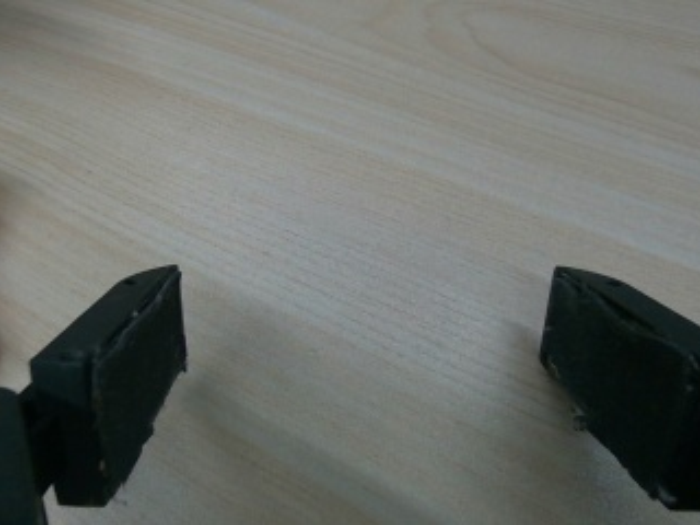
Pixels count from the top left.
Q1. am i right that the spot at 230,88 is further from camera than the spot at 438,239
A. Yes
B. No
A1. A. Yes

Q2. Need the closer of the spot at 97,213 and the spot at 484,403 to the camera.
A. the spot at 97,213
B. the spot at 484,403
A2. B. the spot at 484,403

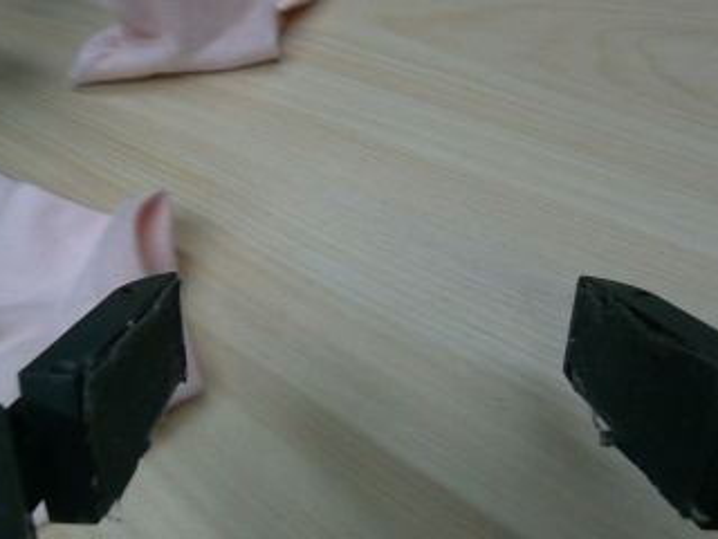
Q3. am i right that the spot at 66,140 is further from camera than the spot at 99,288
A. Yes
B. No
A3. A. Yes

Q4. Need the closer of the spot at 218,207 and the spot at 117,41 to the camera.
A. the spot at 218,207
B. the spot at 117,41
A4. A. the spot at 218,207

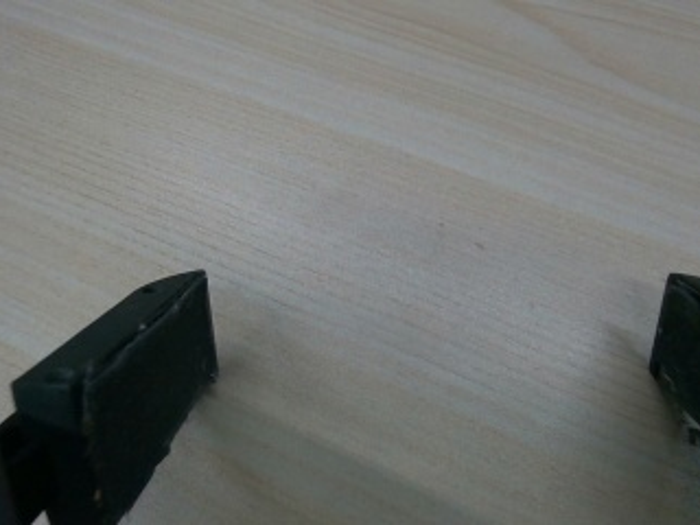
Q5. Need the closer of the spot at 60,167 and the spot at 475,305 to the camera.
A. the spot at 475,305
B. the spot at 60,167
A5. A. the spot at 475,305

